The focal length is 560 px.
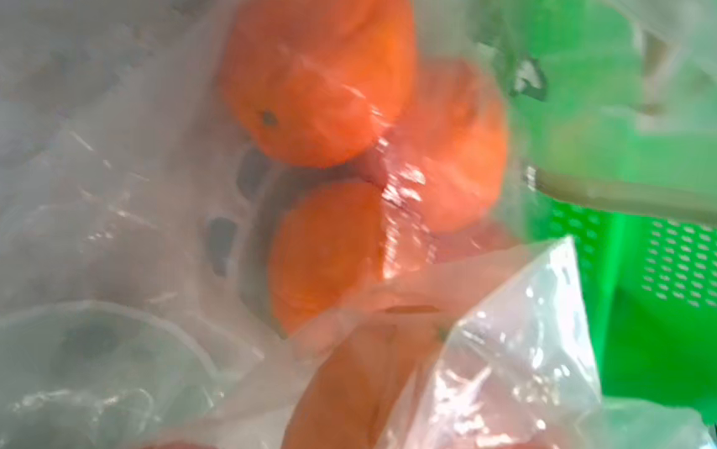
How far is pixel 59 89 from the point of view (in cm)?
19.5

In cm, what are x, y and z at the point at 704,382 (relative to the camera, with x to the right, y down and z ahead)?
(25.5, 10.8, 40.8)

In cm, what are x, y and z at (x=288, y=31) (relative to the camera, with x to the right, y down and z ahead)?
(-2.3, -6.0, 18.4)

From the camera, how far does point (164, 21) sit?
0.212 metres

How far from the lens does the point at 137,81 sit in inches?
8.25

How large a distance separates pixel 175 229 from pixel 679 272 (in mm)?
405

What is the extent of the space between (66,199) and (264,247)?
0.080m

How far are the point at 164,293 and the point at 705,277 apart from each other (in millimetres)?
413

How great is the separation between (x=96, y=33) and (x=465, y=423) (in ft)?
0.570

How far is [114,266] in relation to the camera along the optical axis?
0.215 metres

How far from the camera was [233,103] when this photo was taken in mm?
206

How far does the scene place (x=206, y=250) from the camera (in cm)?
23.7

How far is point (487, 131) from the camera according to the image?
234mm

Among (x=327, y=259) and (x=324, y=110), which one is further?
(x=327, y=259)

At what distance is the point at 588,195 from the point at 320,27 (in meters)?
0.127

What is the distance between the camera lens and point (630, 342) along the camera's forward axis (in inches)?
17.58

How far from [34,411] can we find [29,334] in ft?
0.087

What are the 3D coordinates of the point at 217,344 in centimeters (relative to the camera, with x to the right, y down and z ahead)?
(-5.9, 4.7, 24.7)

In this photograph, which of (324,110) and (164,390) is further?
(164,390)

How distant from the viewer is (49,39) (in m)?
0.190
